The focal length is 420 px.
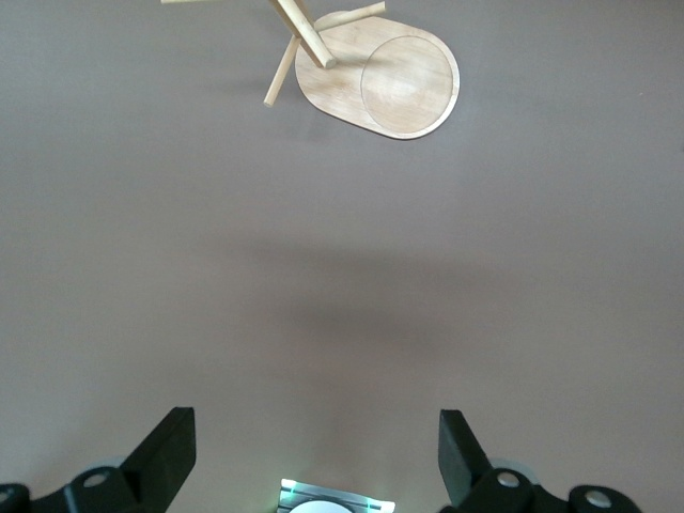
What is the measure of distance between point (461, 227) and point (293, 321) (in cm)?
28.7

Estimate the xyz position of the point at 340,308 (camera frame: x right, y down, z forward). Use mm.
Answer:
(-7, 71, 627)

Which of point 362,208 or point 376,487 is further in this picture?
point 376,487

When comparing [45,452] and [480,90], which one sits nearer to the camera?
[480,90]

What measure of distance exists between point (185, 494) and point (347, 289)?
499 mm

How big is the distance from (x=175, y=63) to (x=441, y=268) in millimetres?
470

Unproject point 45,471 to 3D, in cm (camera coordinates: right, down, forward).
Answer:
(-56.0, 39.4, 76.8)

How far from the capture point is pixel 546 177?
1.810ft

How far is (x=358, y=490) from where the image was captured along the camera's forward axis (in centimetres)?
70.3

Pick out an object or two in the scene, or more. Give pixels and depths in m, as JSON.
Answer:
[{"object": "rack", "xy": [385, 86], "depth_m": 0.540}]

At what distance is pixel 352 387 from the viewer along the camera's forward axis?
65.7 centimetres

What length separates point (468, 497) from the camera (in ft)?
0.328

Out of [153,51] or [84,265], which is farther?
[84,265]

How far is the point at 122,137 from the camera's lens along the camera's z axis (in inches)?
23.66

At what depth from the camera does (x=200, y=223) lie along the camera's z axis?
62.0cm

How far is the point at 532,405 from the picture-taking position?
631 millimetres

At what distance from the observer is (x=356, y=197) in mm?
585

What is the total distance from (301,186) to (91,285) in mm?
386
